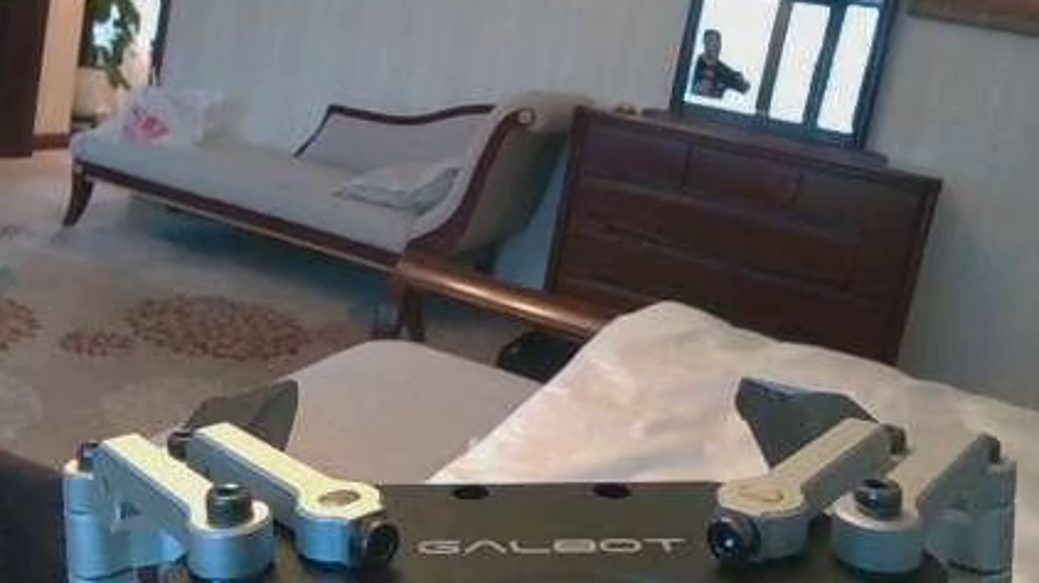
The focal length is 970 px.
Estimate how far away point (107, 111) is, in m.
7.01
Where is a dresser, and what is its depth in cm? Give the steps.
Location: (786, 237)
Endpoints: (564, 197), (917, 265)
Size in the image = sqrt((917 - 564)^2 + (265 - 197)^2) = 359 px
Actual size ≈ 148.4 cm
Depth = focal length * actual size / size in the image = 970 * 148.4 / 359 = 401.0 cm
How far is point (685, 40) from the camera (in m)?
4.71
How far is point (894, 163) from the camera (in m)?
4.51
